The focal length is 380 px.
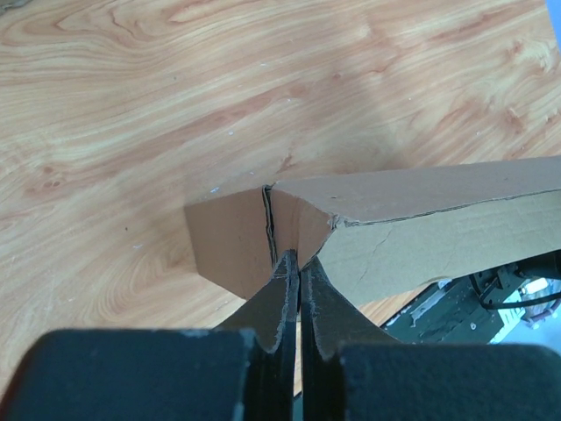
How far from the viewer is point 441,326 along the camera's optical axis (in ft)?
1.436

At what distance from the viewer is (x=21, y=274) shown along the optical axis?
0.282 metres

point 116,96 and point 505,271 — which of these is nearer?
point 116,96

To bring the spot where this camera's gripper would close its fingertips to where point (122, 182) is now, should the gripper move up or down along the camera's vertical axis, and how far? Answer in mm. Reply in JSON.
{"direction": "up", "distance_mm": 41}

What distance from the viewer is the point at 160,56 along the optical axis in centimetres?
32.4

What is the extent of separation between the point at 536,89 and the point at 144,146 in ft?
1.788

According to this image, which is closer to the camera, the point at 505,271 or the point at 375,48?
the point at 375,48

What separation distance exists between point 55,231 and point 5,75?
4.56 inches

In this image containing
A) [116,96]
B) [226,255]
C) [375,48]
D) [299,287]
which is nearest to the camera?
[299,287]

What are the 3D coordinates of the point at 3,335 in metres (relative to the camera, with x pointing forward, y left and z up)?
(0.276, 0.196, -0.088)

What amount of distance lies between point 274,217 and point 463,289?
1.254ft

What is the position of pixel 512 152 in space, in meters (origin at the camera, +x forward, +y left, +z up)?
(0.505, -0.322, 0.081)

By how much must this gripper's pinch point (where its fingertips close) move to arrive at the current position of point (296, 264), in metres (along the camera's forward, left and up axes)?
(-0.019, 0.002, 0.000)

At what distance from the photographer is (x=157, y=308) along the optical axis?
1.041 feet

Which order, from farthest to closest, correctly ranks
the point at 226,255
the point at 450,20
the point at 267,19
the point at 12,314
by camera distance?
the point at 450,20
the point at 267,19
the point at 12,314
the point at 226,255

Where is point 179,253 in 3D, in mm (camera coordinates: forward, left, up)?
(326, 85, -37)

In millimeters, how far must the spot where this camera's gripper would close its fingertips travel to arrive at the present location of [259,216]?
40

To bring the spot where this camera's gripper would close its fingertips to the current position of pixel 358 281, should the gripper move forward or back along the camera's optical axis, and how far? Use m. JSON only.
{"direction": "forward", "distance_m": 0.031}

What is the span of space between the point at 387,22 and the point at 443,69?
0.316 feet

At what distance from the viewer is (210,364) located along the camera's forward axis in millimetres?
32

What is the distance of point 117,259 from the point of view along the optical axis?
0.307 meters

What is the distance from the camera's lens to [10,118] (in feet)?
0.924

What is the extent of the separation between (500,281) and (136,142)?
0.453 metres

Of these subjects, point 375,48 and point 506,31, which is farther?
point 506,31

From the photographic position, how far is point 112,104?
12.14 inches

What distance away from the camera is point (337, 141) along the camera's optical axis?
39.1 cm

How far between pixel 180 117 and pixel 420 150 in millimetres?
272
